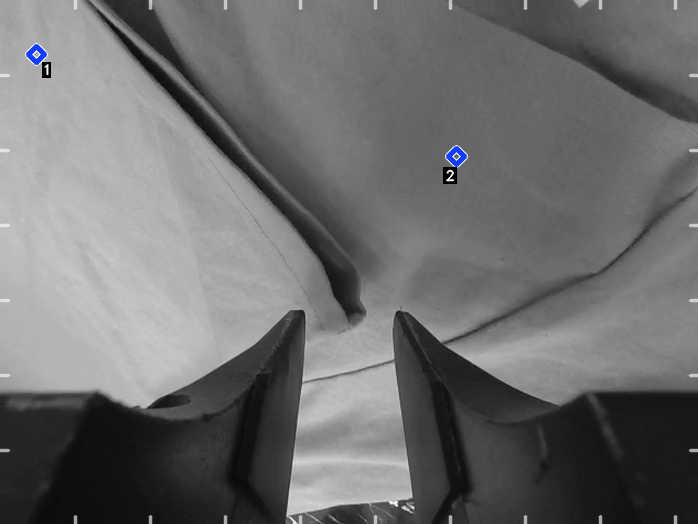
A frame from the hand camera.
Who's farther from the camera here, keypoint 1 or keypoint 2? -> keypoint 1
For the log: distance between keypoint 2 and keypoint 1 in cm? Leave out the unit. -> 17.1
